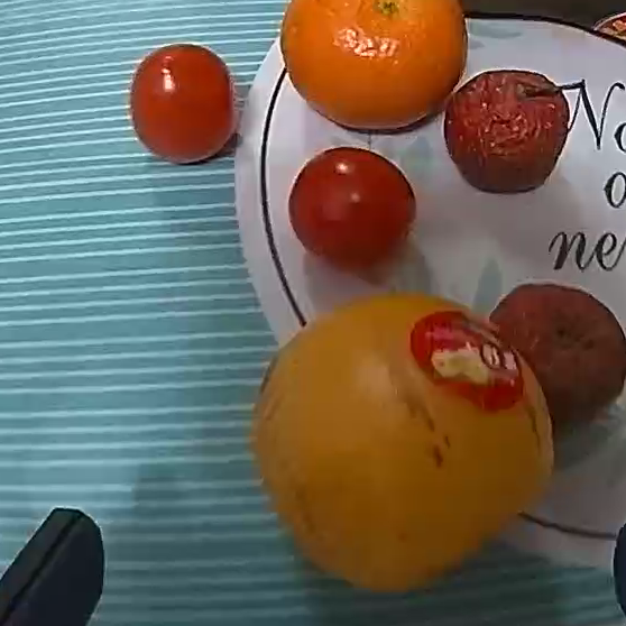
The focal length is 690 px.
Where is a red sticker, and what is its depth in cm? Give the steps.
Location: (457, 353)
Opposite edges: (415, 324), (521, 395)
Span in pixels = sqrt((521 - 415)^2 + (395 - 324)^2) = 128 px
True span ≈ 2.0 cm
Distance = focal length * true span / span in pixels = 690 * 2.0 / 128 = 10.8 cm
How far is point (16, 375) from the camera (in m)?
0.146
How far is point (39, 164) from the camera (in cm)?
16.6
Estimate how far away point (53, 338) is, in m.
0.150
